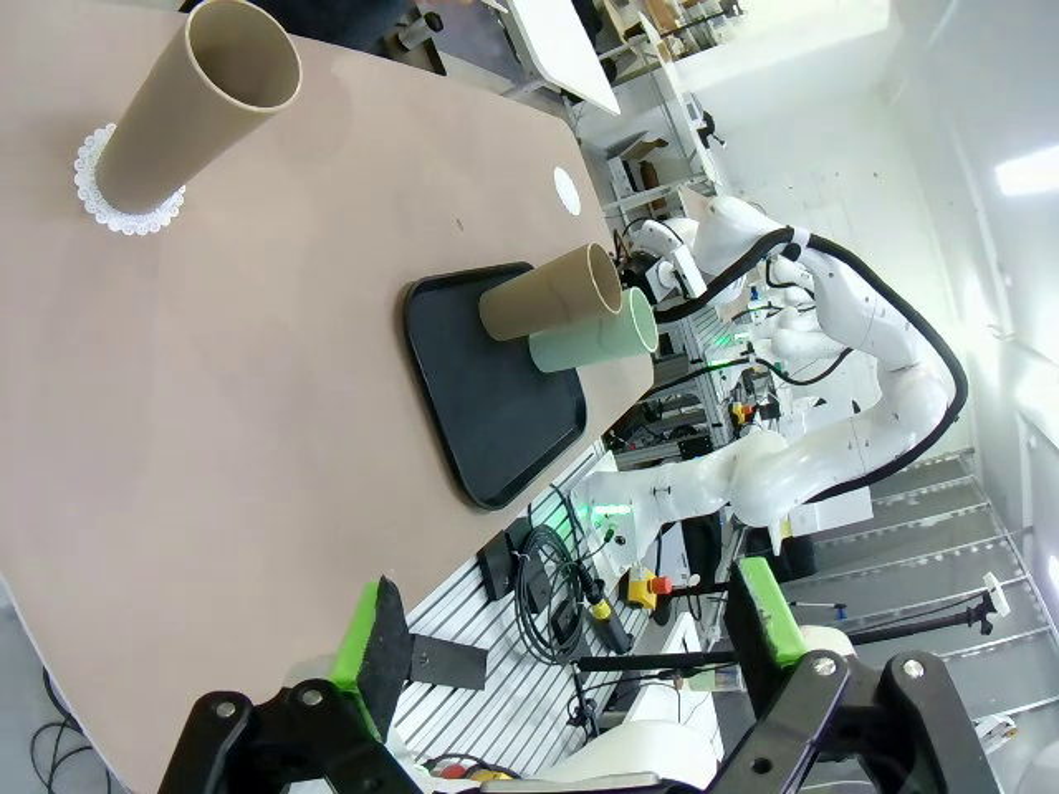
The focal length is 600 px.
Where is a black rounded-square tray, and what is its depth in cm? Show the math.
Pixel: (508, 417)
Opposite edges: (459, 273), (534, 476)
Apparent size = √((534 - 459)² + (476 - 273)²) = 216 px
Real size ≈ 26.4 cm
Distance from the camera = focal length · real size / apparent size = 600 · 26.4 / 216 = 73.3 cm
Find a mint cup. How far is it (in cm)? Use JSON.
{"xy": [626, 334], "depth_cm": 72.7}
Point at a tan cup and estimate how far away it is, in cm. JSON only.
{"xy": [186, 133], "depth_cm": 28.3}
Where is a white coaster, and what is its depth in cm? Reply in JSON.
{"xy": [119, 222], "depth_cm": 34.5}
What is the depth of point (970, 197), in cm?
323.6
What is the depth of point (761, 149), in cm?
450.1
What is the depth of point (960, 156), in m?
3.172
